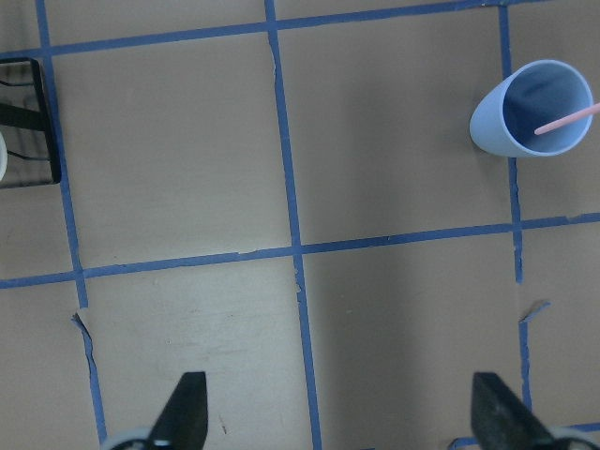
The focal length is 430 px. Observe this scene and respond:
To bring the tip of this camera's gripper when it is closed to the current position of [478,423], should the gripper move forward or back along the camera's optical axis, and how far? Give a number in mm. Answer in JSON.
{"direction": "back", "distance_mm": 20}

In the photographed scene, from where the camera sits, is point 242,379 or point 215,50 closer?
point 215,50

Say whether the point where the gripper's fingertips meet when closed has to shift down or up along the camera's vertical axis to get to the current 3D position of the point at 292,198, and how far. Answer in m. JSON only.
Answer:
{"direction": "up", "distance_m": 0.087}

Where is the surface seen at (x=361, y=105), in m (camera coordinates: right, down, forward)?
(0.061, -0.127, 0.464)

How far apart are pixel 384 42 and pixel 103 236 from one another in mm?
368

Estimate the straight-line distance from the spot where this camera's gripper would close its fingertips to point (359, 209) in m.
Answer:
0.325

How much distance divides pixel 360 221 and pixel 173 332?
9.47 inches

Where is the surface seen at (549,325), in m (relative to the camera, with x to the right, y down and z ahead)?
(0.275, 0.114, 0.485)

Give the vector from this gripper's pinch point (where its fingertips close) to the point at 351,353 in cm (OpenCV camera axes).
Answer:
(4.1, 8.7, 32.6)

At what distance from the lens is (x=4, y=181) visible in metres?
0.463

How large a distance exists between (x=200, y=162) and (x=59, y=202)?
0.160 metres

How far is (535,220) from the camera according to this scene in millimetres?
475

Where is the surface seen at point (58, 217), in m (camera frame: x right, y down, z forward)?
(-0.268, -0.008, 0.472)

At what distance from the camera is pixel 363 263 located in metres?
0.478

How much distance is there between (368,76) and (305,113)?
0.257ft

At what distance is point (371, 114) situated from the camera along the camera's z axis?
46.5 centimetres

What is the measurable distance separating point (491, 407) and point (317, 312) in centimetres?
35.7

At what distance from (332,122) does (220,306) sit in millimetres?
235

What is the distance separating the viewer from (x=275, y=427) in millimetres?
493

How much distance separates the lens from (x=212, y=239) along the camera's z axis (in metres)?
0.475

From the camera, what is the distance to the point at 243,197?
0.471m

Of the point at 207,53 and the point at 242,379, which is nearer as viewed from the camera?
the point at 207,53

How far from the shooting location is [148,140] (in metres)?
0.465

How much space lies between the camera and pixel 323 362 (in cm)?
48.7
